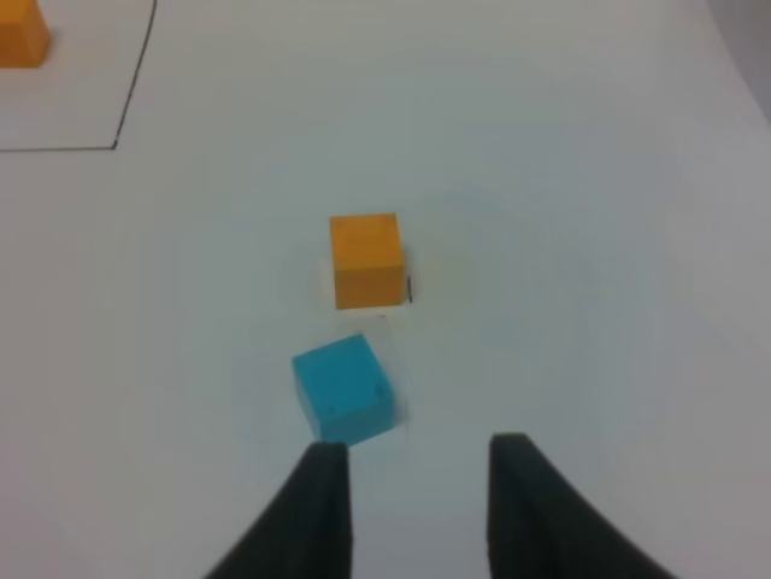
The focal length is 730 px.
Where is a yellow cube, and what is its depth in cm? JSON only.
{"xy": [368, 256], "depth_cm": 41.9}
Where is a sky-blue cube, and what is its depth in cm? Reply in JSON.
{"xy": [343, 386], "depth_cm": 36.8}
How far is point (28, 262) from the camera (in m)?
0.454
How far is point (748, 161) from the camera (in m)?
0.540
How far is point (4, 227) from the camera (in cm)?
47.1
